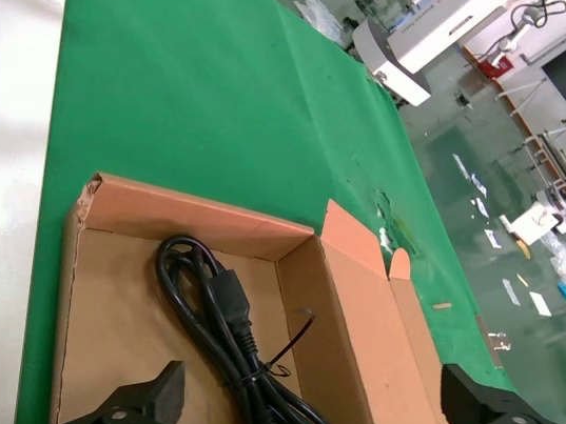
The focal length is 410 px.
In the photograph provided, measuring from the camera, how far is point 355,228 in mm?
418

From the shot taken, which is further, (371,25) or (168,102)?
(371,25)

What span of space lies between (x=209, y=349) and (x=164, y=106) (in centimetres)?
21.9

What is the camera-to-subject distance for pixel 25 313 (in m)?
0.217

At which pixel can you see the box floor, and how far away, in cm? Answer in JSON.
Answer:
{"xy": [110, 308], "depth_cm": 24.5}

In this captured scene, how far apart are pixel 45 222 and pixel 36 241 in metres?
0.015

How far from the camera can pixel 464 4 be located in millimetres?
2453

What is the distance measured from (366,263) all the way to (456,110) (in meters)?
4.435

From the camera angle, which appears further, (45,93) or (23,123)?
(45,93)

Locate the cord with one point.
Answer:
(227, 334)

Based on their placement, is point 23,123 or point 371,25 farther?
point 371,25

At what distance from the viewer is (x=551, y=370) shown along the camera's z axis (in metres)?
2.667

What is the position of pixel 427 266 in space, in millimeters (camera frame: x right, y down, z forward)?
(194, 73, 552)

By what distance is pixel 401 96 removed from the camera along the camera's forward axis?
114.54 inches

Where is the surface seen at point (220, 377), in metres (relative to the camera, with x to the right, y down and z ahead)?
(-0.041, 0.108, 0.272)

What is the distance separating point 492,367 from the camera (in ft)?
1.768

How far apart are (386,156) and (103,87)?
442mm

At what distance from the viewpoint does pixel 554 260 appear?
392.0 cm

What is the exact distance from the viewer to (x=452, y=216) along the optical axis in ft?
9.369
